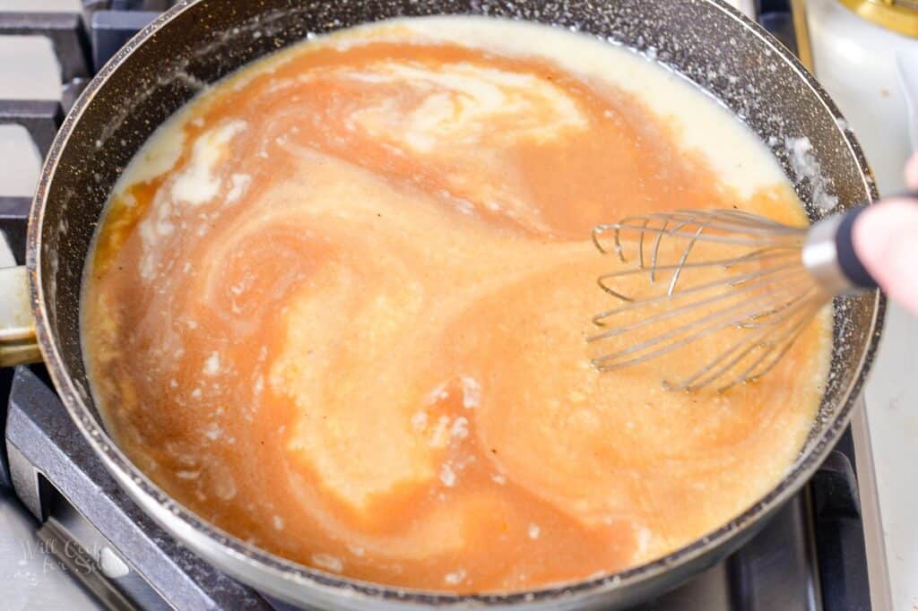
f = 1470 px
Report the depth value at the black whisk handle seen at [850, 253].
(A) 21.7 centimetres (B) 45.3 centimetres (C) 10.3 centimetres
Answer: B
Determine the distance from the whisk handle seen at [835, 254] to the black whisk handle seen at [850, 253].
Answer: 0.7 centimetres
Does the metal whisk have a width larger than 20 centimetres?
(A) No (B) Yes
Answer: A
